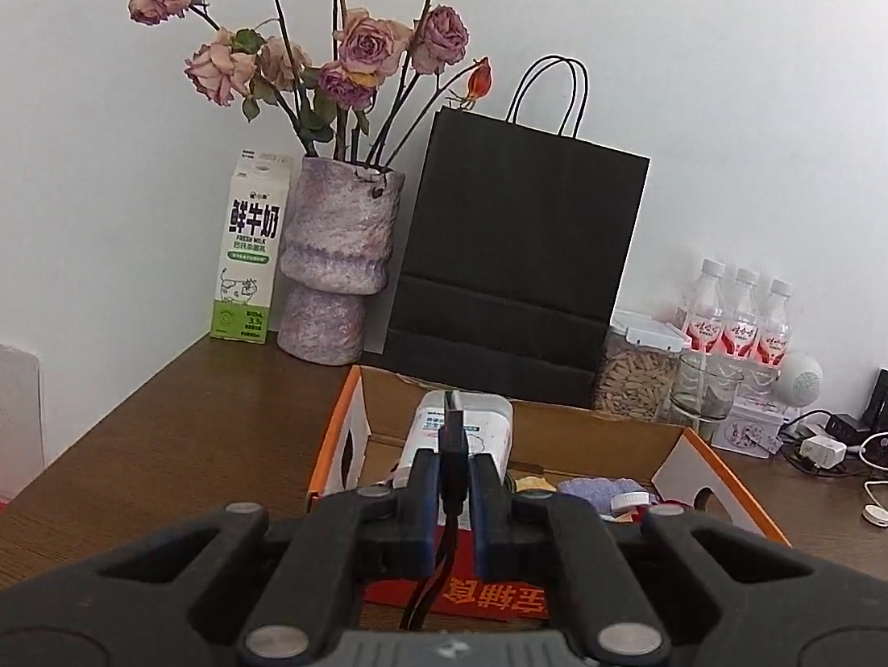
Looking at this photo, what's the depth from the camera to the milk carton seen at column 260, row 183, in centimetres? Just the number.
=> 67.4
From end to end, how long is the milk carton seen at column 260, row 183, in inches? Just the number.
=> 9.0
